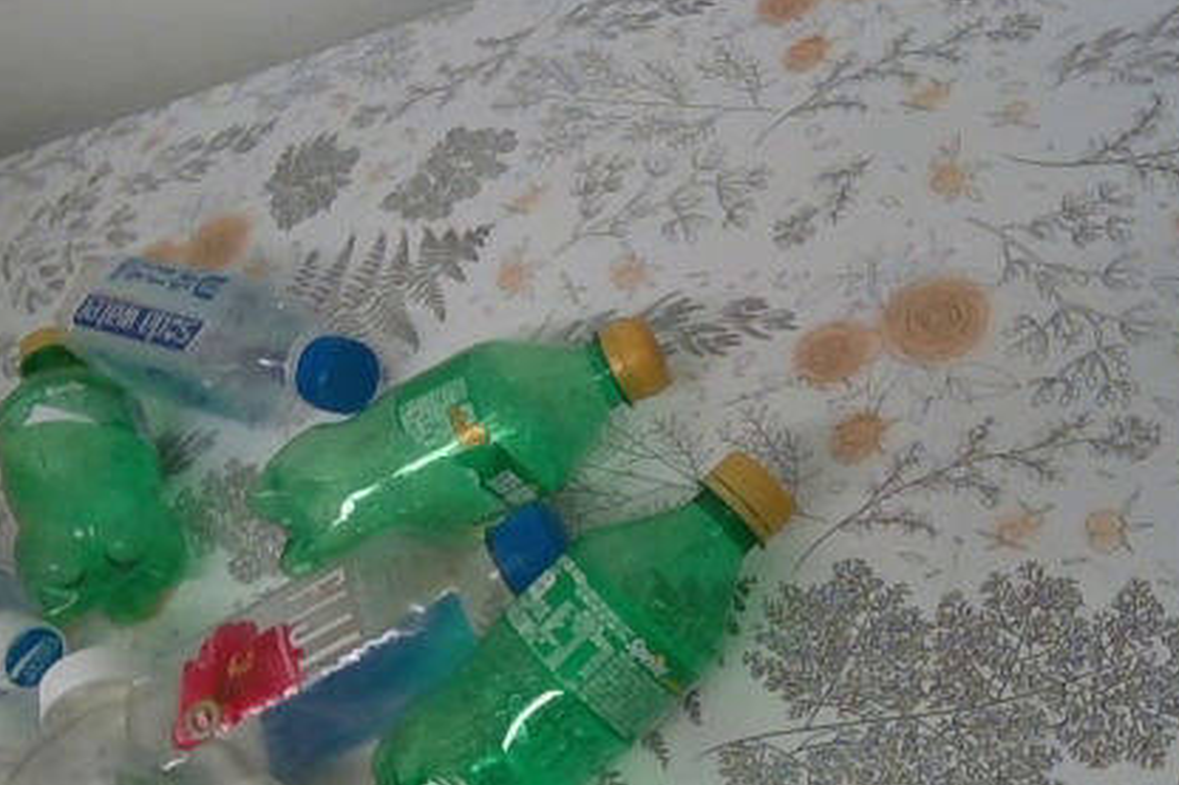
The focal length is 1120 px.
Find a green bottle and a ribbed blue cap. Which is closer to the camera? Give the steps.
Green bottle: pixel (613, 636), depth ~ 33.8 cm
Ribbed blue cap: pixel (335, 366), depth ~ 45.8 cm
Depths: 33.8 < 45.8
Closer to the camera: green bottle
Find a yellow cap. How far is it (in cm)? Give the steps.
Pixel: (738, 480)
Opposite edges: (721, 462), (784, 524)
Size in the image = sqrt((784 - 721)**2 + (524 - 462)**2) = 88 px
True size ~ 2.9 cm
Distance = focal length * true size / size in the image = 1120 * 2.9 / 88 = 36.9 cm
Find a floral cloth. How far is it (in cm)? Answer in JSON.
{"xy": [1109, 182], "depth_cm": 42.1}
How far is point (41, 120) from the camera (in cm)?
73.4
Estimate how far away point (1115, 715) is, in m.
0.335
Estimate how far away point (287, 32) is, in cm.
68.4
